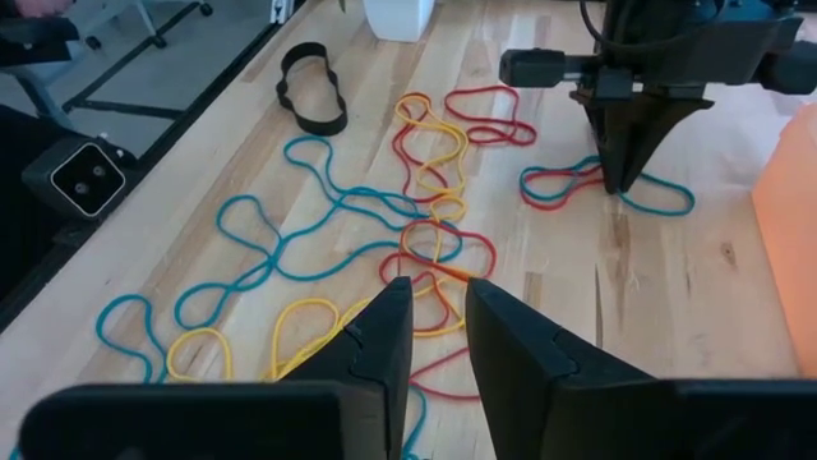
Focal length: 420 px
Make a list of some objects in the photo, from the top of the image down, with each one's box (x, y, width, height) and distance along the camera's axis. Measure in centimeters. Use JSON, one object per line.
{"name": "black rubber band", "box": [276, 42, 73, 95], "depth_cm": 45.7}
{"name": "red rubber band", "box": [444, 86, 93, 60], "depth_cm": 35.8}
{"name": "red rubber band", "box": [392, 92, 56, 111], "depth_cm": 35.5}

